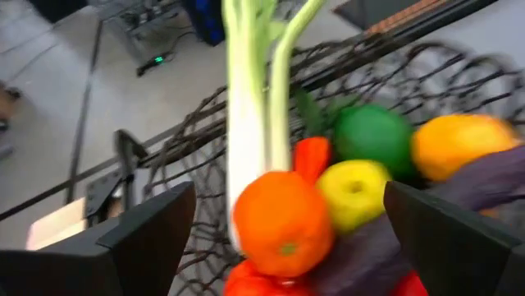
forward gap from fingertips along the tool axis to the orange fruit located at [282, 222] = 4 centimeters.
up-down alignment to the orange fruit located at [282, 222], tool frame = 4 centimeters down.
